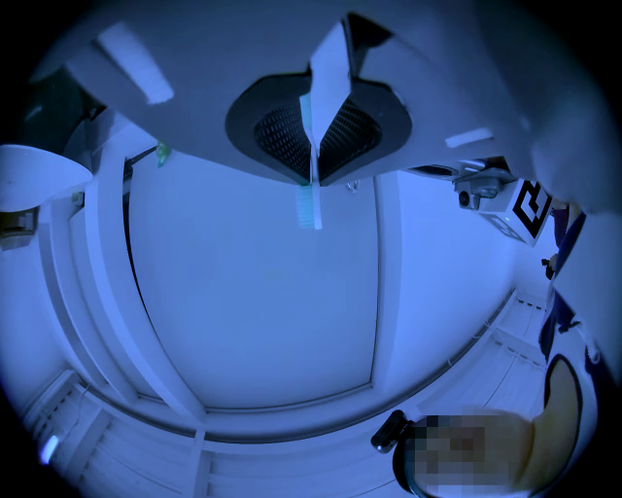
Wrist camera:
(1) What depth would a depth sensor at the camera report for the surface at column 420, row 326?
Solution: 81.7 cm
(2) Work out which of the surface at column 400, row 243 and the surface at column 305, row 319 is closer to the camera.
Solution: The surface at column 400, row 243
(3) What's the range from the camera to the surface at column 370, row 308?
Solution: 88.5 cm
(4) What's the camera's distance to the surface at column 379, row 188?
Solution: 73.5 cm
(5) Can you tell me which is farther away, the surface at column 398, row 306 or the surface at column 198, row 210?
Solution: The surface at column 398, row 306
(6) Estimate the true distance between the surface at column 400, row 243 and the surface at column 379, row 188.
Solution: 33.0 cm
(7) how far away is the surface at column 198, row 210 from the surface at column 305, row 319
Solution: 82.9 cm
